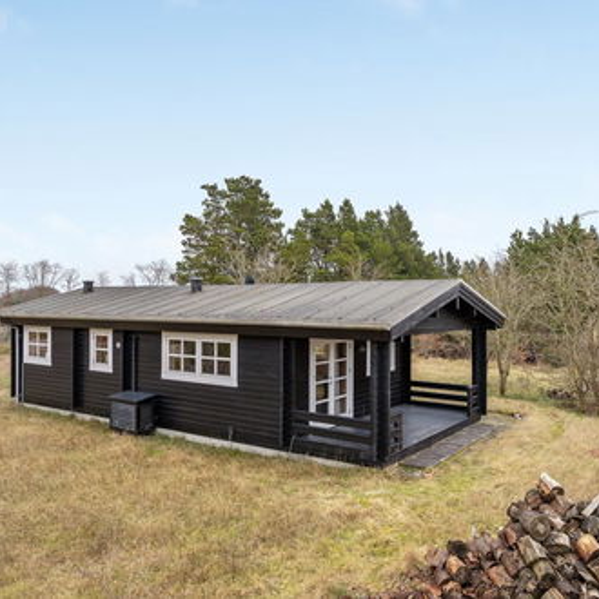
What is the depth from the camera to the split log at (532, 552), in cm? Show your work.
Opposite edges: (527, 535), (535, 562)
Physical span across the view ≈ 23.8 cm
Apparent span = √((535 - 527)² + (562 - 535)²) = 28 px
Focal length ≈ 490 px
Depth = focal length × physical span / apparent span = 490 × 23.8 / 28 = 416.5 cm
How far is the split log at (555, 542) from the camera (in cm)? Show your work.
Opposite edges: (542, 543), (571, 543)
Physical span across the view ≈ 23.9 cm
Apparent span = 571 - 542 = 29 px
Depth = focal length × physical span / apparent span = 490 × 23.9 / 29 = 403.8 cm
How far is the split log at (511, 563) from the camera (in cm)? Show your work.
Opposite edges: (502, 551), (518, 575)
Physical span across the view ≈ 24.4 cm
Apparent span = √((518 - 502)² + (575 - 551)²) = 29 px
Depth = focal length × physical span / apparent span = 490 × 24.4 / 29 = 412.3 cm
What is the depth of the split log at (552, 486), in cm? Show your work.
Opposite edges: (540, 474), (563, 496)
Physical span across the view ≈ 30.7 cm
Apparent span = √((563 - 540)² + (496 - 474)²) = 32 px
Depth = focal length × physical span / apparent span = 490 × 30.7 / 32 = 470.1 cm
